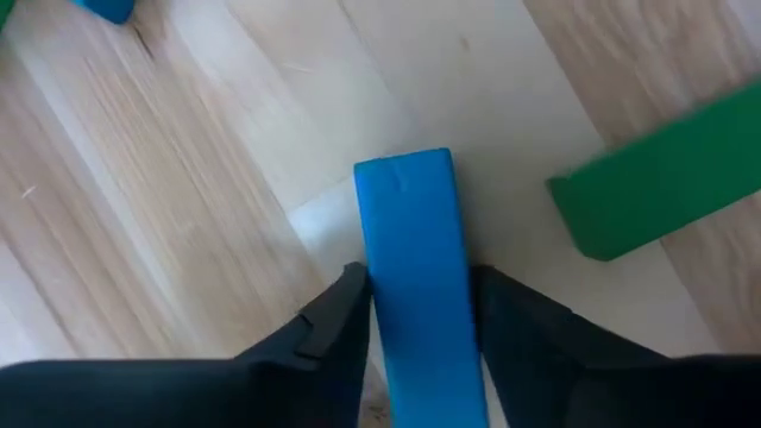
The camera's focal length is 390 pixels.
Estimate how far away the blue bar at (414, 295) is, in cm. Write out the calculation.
Real size: about 2.3 cm
Endpoints: (374, 301), (468, 287)
Size in the image = sqrt((468 - 374)^2 + (301 - 287)^2) = 95 px
Distance = focal length * real size / size in the image = 390 * 2.3 / 95 = 9.4 cm
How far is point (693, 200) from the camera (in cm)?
8.5
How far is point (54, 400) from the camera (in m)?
0.036
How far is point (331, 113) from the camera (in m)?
0.101
